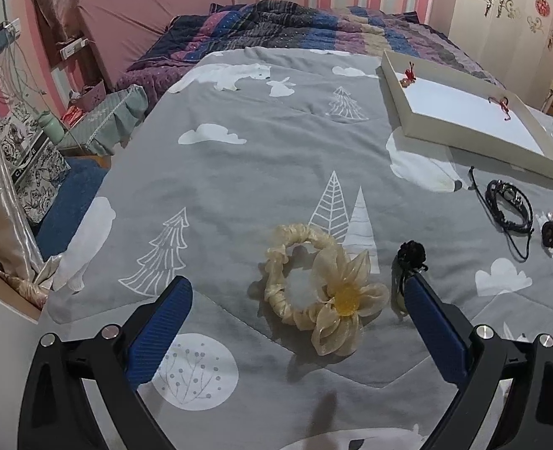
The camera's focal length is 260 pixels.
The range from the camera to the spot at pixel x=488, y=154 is 24.2 centimetres.
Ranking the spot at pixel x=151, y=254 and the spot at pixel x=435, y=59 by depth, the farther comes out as the spot at pixel x=435, y=59.
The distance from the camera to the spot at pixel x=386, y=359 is 14.2 centimetres.
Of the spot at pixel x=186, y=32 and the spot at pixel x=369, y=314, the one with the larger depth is the spot at pixel x=186, y=32.
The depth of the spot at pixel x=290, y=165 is 23.7 centimetres.
